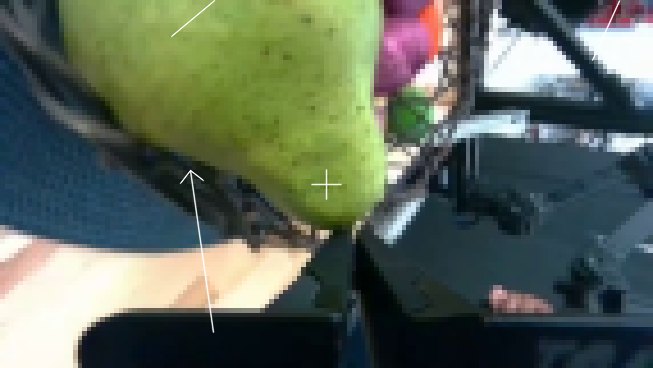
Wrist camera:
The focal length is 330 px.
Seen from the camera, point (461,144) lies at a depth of 25in.
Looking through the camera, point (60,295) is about 7in away.
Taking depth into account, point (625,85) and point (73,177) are 24in apart.
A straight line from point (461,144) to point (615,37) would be 178in long.
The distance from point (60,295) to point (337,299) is 7in.
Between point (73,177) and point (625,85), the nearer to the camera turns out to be point (73,177).
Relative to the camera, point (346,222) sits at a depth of 4in.
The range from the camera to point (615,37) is 144in.
